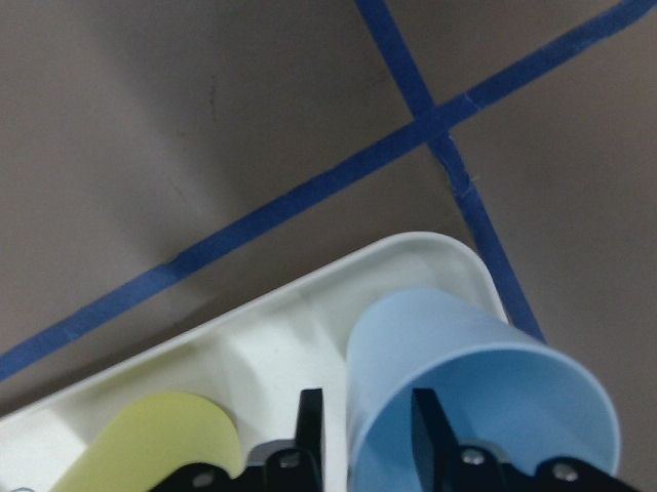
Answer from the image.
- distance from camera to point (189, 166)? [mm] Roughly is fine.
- 183 mm
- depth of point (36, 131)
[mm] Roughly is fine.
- 174 mm
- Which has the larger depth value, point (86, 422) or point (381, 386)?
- Point (86, 422)
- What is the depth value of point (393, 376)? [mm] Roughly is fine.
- 129 mm
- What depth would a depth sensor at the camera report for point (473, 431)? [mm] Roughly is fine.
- 174 mm
